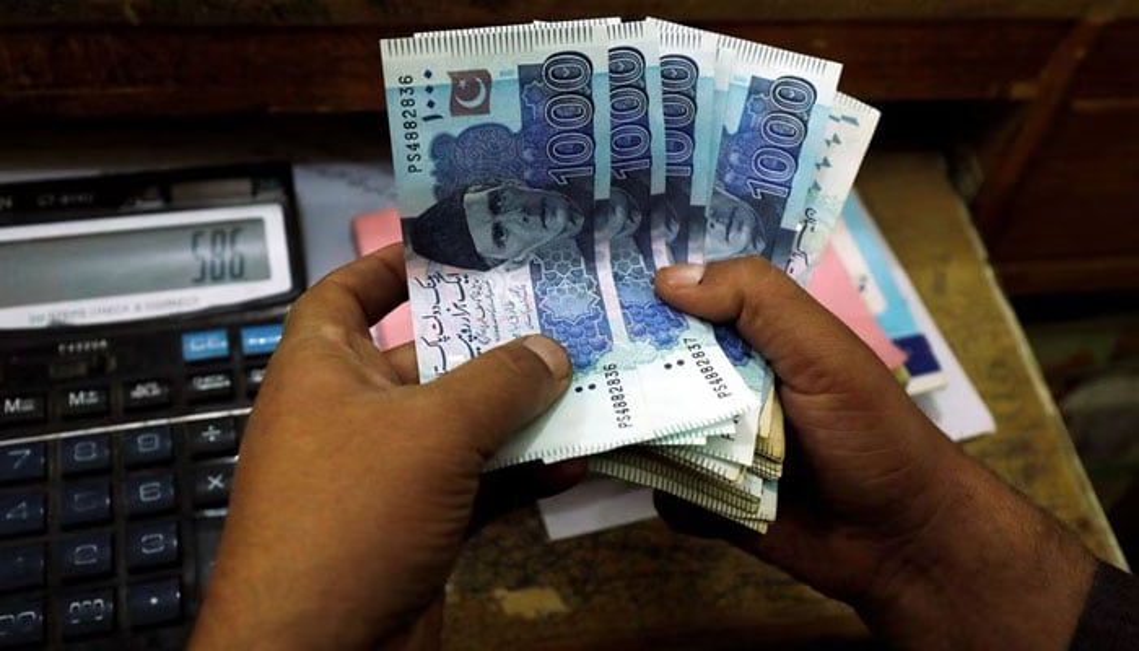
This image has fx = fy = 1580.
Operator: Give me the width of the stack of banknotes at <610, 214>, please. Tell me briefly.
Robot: Roughly 15.0 cm.
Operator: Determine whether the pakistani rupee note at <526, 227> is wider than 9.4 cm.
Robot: nope
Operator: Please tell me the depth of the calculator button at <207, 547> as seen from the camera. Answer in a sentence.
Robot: It's 48.8 cm away.
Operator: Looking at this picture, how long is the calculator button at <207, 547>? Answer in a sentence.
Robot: I'd guess 2.3 cm.
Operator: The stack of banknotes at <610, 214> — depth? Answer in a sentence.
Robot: It's about 48.7 cm away.
